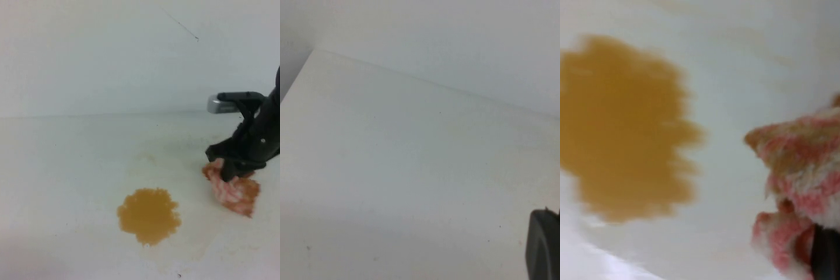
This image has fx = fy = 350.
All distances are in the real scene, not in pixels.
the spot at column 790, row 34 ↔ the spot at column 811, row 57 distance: 20 millimetres
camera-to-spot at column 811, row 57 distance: 226 millimetres
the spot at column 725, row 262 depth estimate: 252 millimetres
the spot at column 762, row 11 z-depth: 228 millimetres
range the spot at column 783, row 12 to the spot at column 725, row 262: 174 millimetres
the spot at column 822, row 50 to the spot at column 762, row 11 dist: 46 millimetres
